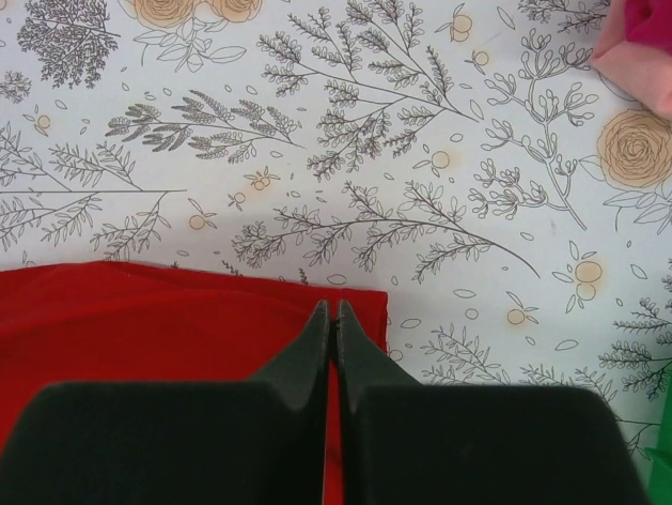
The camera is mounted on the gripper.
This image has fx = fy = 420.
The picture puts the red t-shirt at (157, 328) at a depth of 9.0 inches.
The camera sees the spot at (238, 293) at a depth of 8.9 inches.
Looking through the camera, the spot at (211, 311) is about 8.9 inches away.
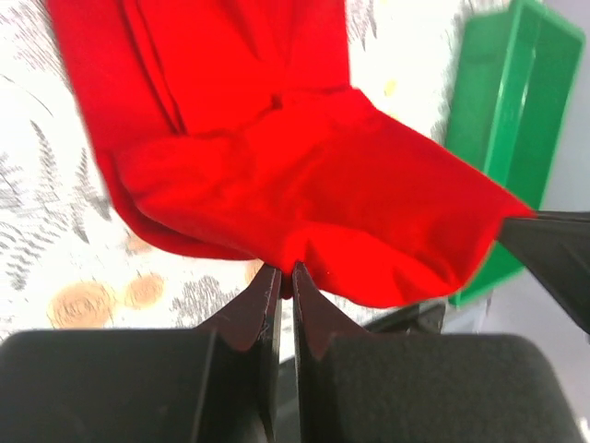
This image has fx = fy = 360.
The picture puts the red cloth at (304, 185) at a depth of 10.6 inches.
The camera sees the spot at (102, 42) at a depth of 8.0 inches.
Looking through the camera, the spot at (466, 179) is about 9.1 inches away.
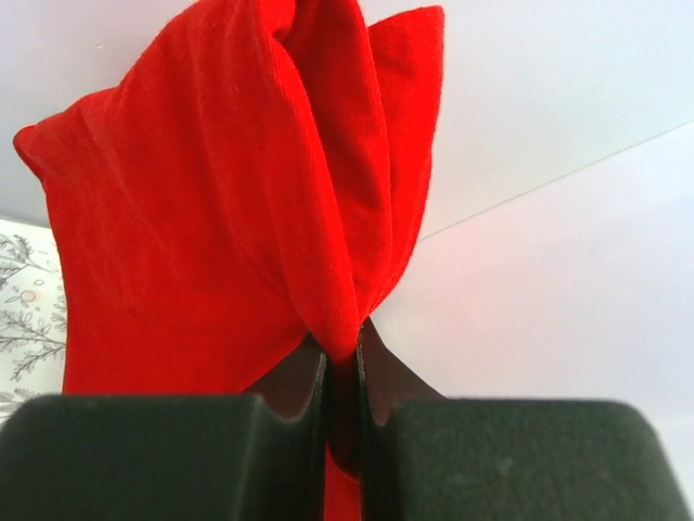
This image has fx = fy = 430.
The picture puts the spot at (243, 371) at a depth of 5.6 inches.
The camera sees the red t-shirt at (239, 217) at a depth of 5.0 inches.
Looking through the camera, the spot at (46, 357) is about 12.7 inches away.
